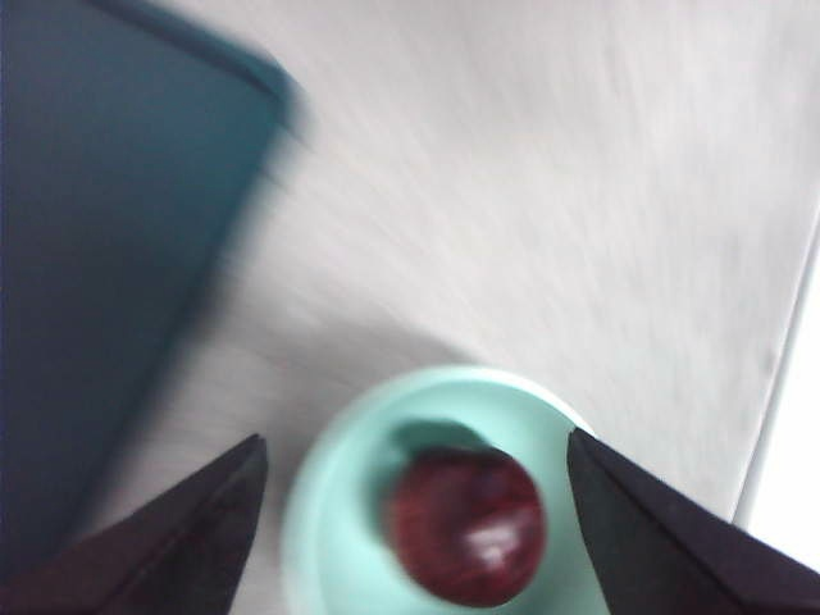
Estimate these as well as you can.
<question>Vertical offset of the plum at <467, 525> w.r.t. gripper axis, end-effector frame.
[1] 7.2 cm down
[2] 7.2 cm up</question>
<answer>1</answer>
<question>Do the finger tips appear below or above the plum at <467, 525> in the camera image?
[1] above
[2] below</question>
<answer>1</answer>
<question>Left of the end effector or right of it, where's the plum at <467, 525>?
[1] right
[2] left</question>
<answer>1</answer>
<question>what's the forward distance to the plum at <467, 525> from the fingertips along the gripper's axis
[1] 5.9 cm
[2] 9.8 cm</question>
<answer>1</answer>
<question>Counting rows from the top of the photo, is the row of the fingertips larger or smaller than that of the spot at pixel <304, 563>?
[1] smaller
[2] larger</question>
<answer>1</answer>
